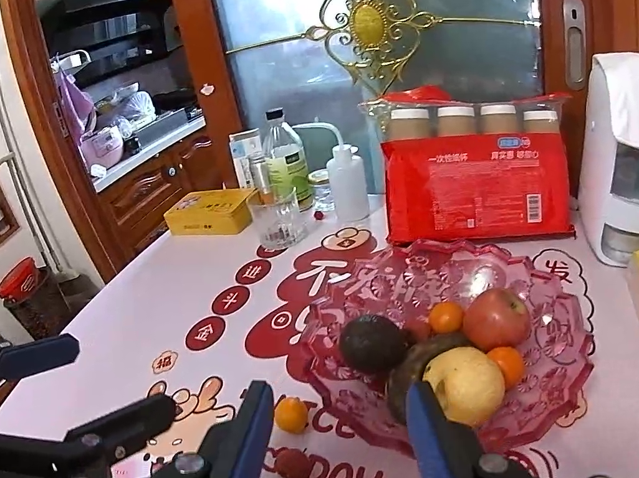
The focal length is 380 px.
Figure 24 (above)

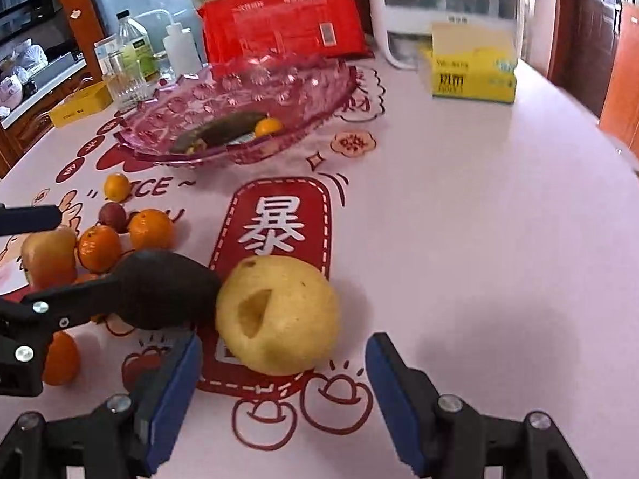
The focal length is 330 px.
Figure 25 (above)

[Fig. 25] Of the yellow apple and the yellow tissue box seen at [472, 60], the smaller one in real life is the yellow apple.
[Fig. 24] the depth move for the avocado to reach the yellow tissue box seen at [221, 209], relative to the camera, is farther
